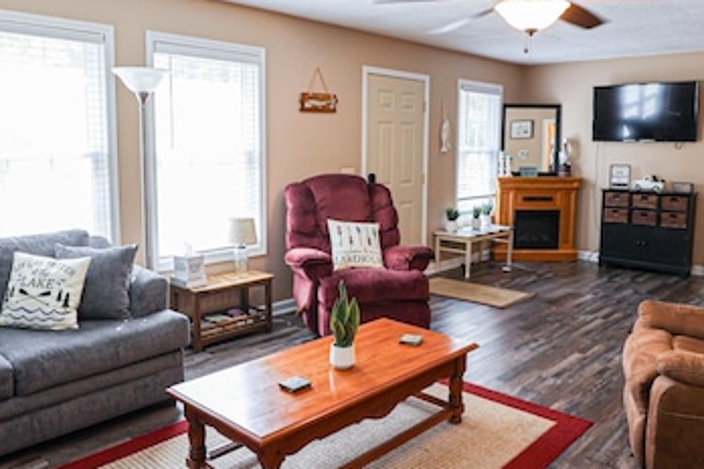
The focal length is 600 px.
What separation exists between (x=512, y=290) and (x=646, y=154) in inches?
101

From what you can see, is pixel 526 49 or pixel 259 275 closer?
pixel 259 275

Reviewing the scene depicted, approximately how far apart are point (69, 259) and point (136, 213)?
87cm

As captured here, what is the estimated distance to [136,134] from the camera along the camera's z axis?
156 inches

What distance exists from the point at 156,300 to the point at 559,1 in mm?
2562

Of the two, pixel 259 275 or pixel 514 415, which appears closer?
pixel 514 415

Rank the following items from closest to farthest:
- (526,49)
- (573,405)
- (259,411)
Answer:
(259,411) → (573,405) → (526,49)

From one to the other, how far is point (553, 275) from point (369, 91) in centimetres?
285

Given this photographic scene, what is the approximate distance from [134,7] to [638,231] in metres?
5.61

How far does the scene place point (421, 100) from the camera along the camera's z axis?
6217mm

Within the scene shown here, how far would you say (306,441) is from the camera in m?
2.28

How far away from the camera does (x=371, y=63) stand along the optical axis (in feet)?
18.3

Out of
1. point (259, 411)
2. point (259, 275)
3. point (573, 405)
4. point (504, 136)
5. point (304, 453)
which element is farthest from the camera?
point (504, 136)

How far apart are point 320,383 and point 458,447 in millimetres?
797

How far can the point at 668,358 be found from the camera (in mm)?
2388

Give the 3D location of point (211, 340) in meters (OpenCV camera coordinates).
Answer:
(-0.97, 0.73, 4.16)

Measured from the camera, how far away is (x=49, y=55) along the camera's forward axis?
139 inches

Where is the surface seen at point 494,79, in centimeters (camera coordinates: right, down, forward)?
(175, -192, 732)

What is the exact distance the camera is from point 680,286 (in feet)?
20.3

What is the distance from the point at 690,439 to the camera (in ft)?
7.81

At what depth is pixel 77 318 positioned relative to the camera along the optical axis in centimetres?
315

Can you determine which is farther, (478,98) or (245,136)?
(478,98)

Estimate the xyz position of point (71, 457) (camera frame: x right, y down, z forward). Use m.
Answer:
(-1.28, 1.02, 2.77)
